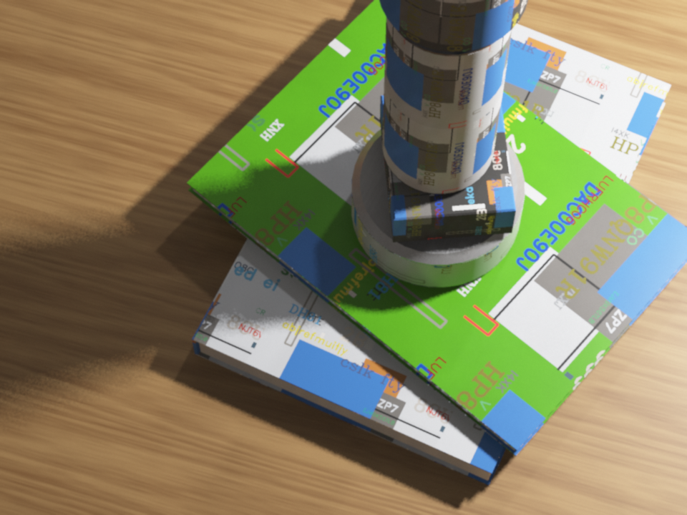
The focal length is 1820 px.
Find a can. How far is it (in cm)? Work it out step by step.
Position in the image: (441, 111)
Edge pixels: (383, 103), (499, 115)
Span in the image = √((499 − 383)² + (115 − 103)²) = 117 px
Actual span ≈ 5.2 cm
Distance = focal length × actual span / span in the image = 1820 × 5.2 / 117 = 80.9 cm
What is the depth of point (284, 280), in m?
0.914
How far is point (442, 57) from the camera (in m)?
0.739
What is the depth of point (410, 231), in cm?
86.3
